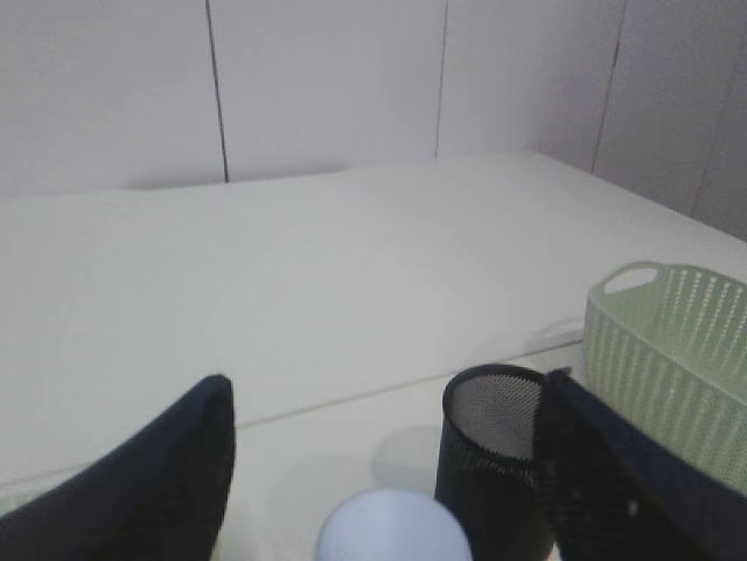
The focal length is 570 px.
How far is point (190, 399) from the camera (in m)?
0.104
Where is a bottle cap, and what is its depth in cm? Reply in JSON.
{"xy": [390, 538], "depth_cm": 14.0}
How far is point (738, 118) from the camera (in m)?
1.204
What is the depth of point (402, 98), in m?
0.966
